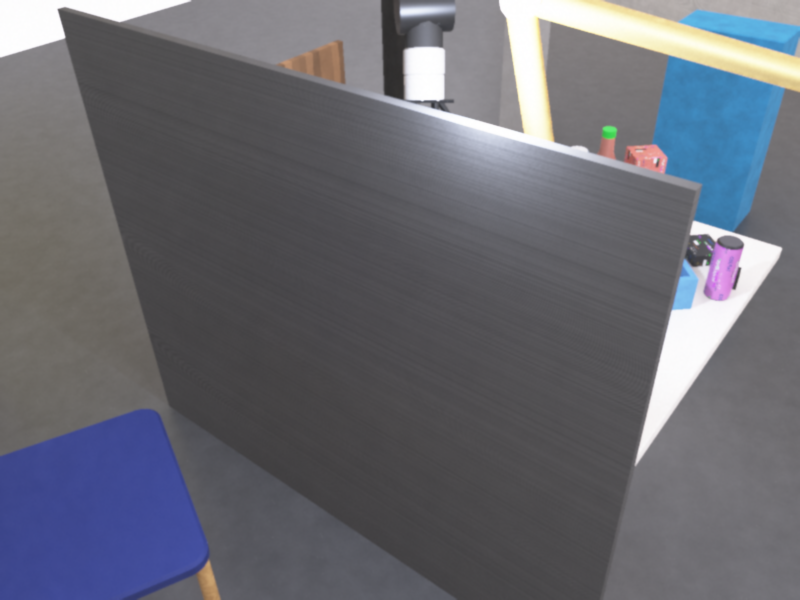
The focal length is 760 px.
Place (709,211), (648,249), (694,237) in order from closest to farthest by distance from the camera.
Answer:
(648,249) → (694,237) → (709,211)

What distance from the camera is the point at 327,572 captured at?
71.41 inches

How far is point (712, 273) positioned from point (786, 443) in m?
0.83

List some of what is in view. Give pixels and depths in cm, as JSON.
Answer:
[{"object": "can", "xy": [723, 267], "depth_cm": 153.0}]

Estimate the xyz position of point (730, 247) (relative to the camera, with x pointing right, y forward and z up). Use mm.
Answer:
(654, 1503, 104)

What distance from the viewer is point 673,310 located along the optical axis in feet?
5.12

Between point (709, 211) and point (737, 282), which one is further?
point (709, 211)

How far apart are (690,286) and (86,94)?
1.36 meters

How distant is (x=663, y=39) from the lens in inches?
43.49

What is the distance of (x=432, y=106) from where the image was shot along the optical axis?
1.39 metres

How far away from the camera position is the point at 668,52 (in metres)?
1.12

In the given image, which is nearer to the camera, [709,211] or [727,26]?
[727,26]

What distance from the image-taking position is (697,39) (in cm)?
110.4

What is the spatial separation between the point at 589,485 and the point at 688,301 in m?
0.49

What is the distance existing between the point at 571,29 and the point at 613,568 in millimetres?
4142

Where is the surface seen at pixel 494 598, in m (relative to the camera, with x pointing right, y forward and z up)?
(0.204, 1.644, -0.646)

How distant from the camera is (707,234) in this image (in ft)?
5.70

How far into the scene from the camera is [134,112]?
160.0 centimetres
